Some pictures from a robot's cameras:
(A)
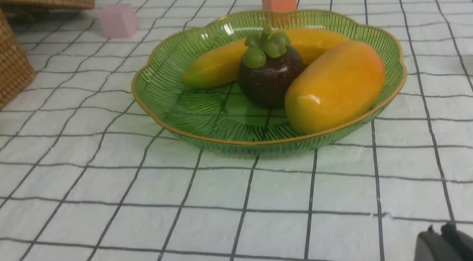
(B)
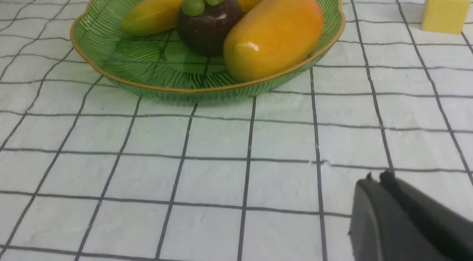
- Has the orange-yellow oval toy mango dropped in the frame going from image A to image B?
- no
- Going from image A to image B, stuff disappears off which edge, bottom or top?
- top
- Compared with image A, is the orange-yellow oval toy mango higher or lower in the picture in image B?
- higher
